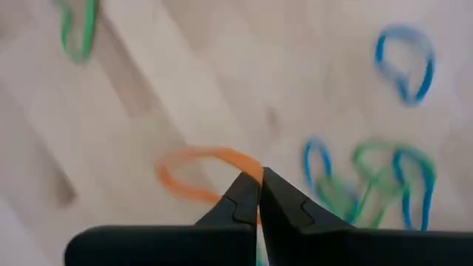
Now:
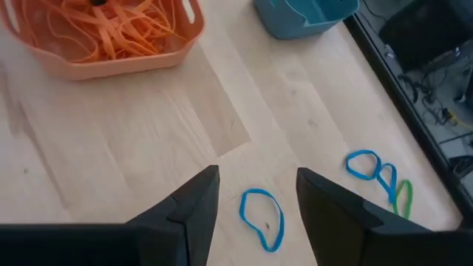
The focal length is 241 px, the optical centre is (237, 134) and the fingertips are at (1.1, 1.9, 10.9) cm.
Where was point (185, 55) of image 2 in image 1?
out of view
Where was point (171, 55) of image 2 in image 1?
out of view
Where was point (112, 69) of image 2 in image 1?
out of view
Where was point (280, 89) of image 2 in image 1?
out of view
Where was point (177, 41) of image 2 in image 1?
out of view
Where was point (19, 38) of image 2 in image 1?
out of view
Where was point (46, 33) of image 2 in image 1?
out of view
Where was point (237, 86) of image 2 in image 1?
out of view
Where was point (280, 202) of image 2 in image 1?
[432, 36]
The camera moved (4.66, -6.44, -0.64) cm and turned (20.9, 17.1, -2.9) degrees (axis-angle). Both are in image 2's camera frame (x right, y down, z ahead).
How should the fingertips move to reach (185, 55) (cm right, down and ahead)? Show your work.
Same point in image 1: out of view, so can't triangulate
Estimated depth: about 24.9 cm
Right of the camera = (x - centre x) * depth / focal length = (185 - 237) * 24.9 / 241 = -5.4 cm
Down from the camera = (y - centre y) * depth / focal length = (55 - 134) * 24.9 / 241 = -8.2 cm
From the fingertips = (right, down, depth) - fingertips = (-5.4, -8.2, 24.9) - (1.1, 1.9, 10.9) = (-6.5, -10.1, 14.0) cm
Would the fingertips close on that exact spot? no
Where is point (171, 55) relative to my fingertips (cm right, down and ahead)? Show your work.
Same point in image 1: out of view, so can't triangulate
Estimated depth: about 23.5 cm
Right of the camera = (x - centre x) * depth / focal length = (171 - 237) * 23.5 / 241 = -6.4 cm
Down from the camera = (y - centre y) * depth / focal length = (55 - 134) * 23.5 / 241 = -7.7 cm
From the fingertips = (right, down, depth) - fingertips = (-6.4, -7.7, 23.5) - (1.1, 1.9, 10.9) = (-7.5, -9.6, 12.6) cm
Would the fingertips close on that exact spot? no
